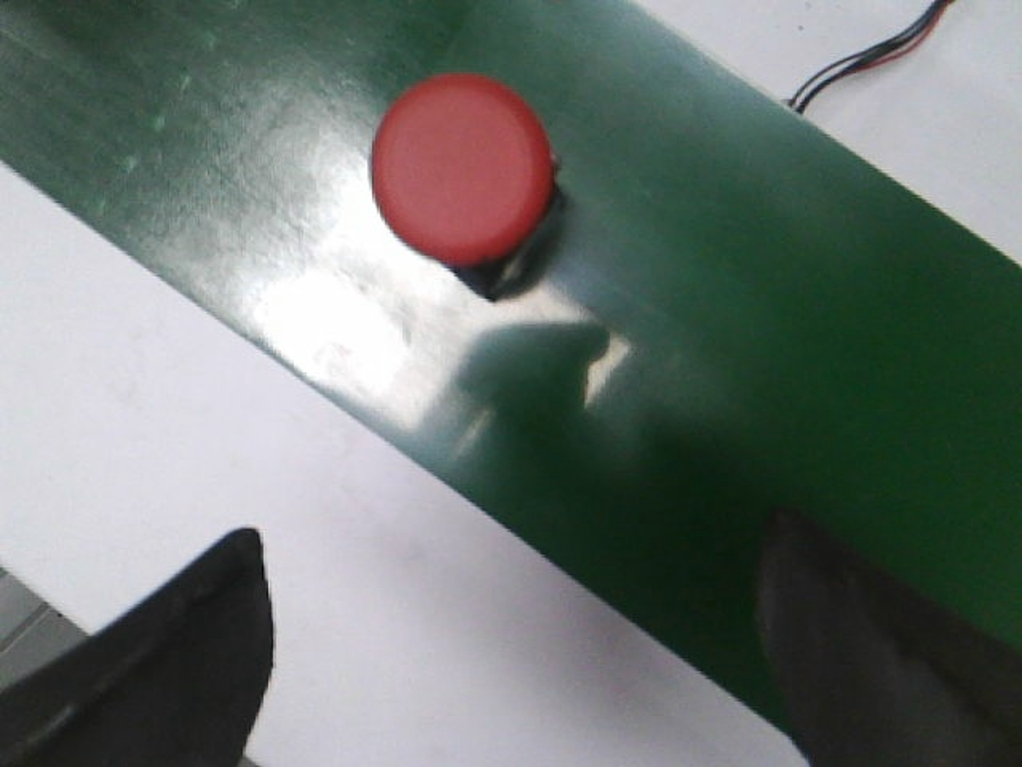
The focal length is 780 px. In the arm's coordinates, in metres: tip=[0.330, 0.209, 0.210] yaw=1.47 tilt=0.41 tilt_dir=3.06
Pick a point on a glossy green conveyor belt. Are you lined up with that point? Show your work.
Glossy green conveyor belt: pixel (757, 328)
Going straight down, the gripper lands at: (527, 491)
Error right in the image ≈ 0.069 m
Error up in the image ≈ 0.046 m
Image right, in the arm's axes = (cos(yaw), sin(yaw)) = (cos(1.47), sin(1.47)) = (0.101, 0.995)
Image up, in the arm's axes = (-sin(yaw), cos(yaw)) = (-0.995, 0.101)
Move = error right · image right + error up · image up = 0.069 · (0.101, 0.995) + 0.046 · (-0.995, 0.101) = (-0.039, 0.073) m
Target = tip + move = (0.330, 0.209) + (-0.039, 0.073) = (0.291, 0.282) m
Length of the move = √((-0.039)² + 0.073²) = 0.083 m
Lined up (within 0.02 m)? 0.083 ≥ 0.02, so no
